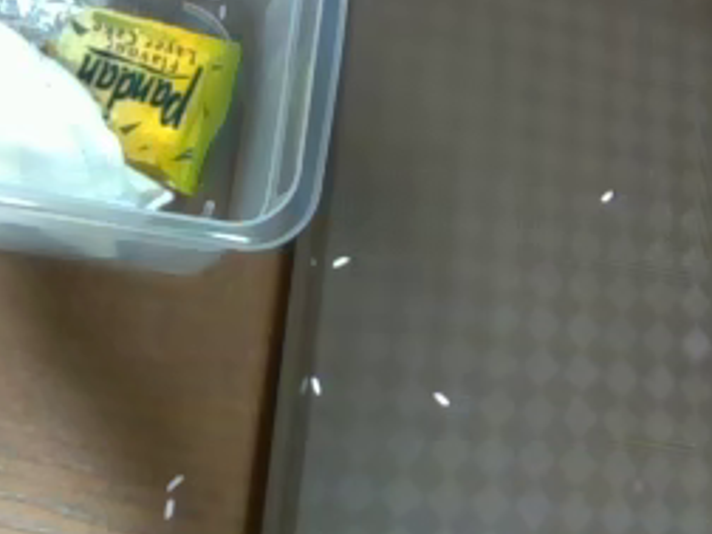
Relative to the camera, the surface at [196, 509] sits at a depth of 12.4 inches.
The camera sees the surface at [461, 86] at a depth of 14.8 inches.
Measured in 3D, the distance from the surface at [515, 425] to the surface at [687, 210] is 4.9 inches.
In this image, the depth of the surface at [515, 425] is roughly 13.9 inches.
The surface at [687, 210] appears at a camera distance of 15.6 inches.
